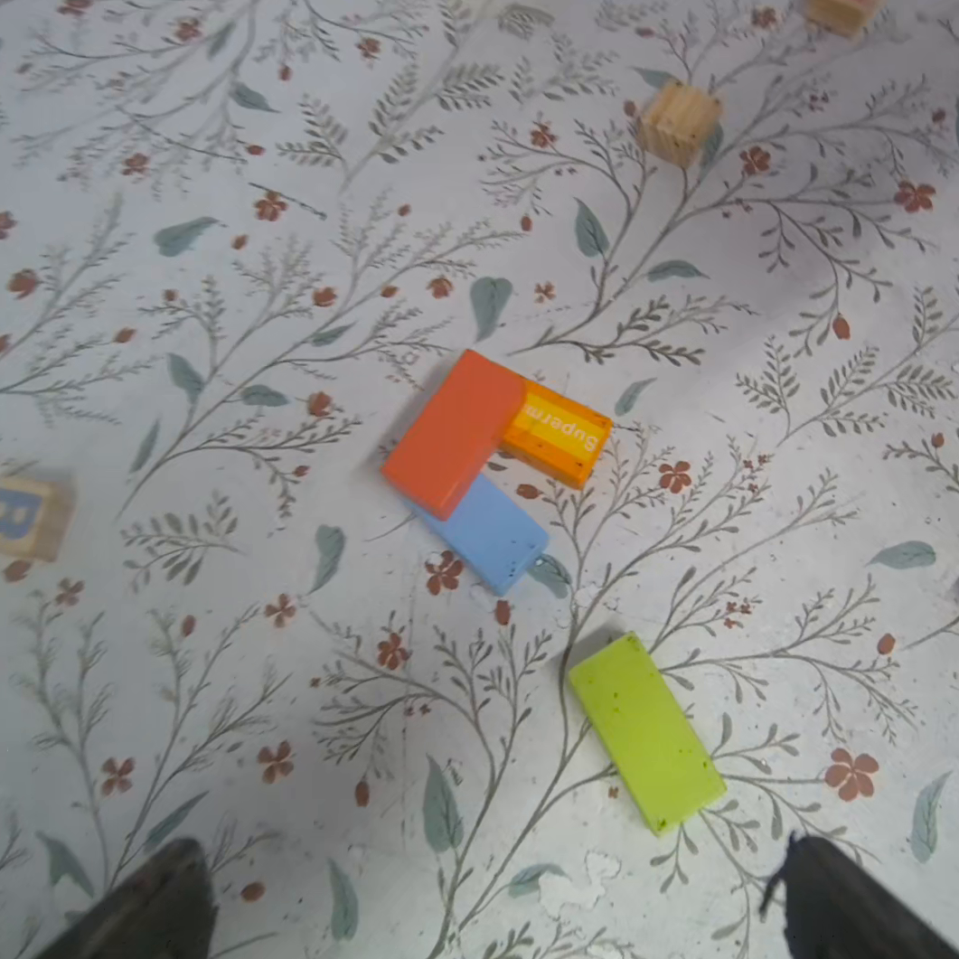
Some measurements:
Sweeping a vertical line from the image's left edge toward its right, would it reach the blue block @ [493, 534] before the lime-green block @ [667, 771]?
yes
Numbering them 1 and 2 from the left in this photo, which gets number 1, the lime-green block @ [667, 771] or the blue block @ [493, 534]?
the blue block
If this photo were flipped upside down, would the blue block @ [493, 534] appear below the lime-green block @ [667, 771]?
yes
